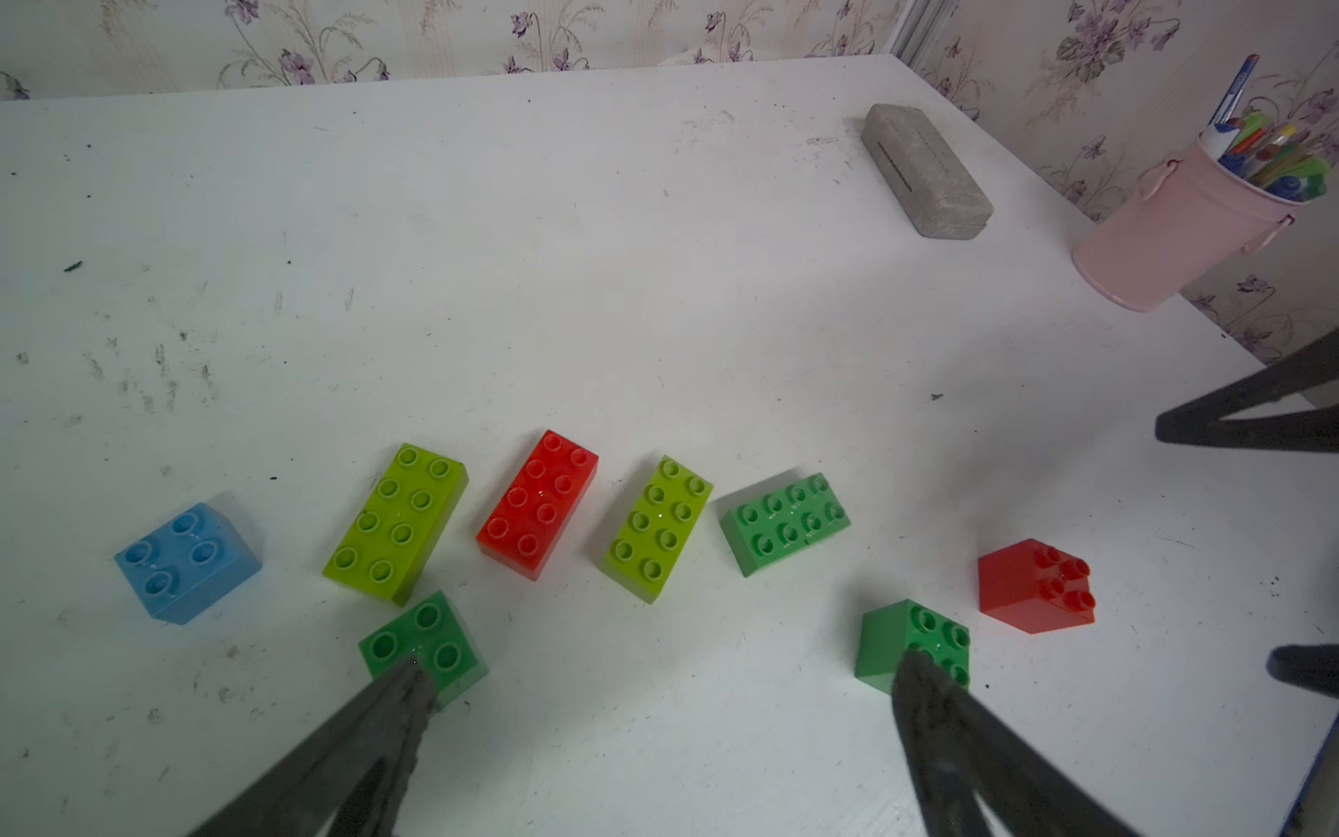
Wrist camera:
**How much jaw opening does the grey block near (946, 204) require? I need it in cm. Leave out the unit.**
7.1

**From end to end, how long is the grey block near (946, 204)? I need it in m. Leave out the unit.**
0.171

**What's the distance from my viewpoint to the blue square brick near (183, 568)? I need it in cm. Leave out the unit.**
18.9

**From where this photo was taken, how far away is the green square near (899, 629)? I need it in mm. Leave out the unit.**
222

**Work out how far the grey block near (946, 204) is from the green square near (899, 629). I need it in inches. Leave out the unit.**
14.6

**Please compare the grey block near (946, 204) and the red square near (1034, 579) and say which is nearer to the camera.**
red square

